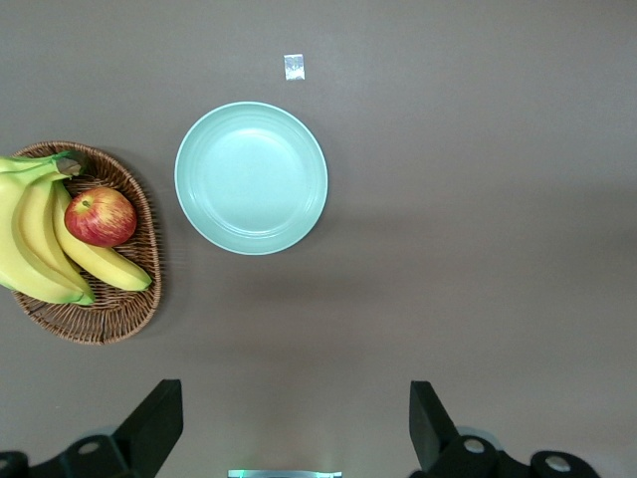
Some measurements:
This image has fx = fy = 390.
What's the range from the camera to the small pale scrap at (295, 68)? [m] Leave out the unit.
0.487
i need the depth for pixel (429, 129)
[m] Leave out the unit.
0.511
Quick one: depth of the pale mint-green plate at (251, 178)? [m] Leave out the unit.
0.520
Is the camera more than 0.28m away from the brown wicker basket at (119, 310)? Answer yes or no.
Yes
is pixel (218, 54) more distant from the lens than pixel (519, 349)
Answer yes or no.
No
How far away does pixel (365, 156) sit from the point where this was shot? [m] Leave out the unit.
0.519
